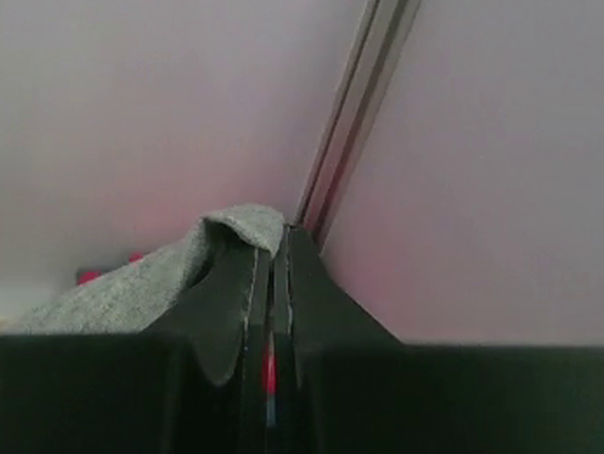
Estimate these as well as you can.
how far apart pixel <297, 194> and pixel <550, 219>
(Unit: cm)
~35.2 cm
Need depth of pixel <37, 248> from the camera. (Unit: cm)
~68.1 cm
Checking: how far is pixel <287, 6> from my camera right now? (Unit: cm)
~54.8 cm
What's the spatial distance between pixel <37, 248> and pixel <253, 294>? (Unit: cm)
~63.3 cm
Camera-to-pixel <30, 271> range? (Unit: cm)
~70.2 cm
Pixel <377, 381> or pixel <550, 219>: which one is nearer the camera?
pixel <377, 381>
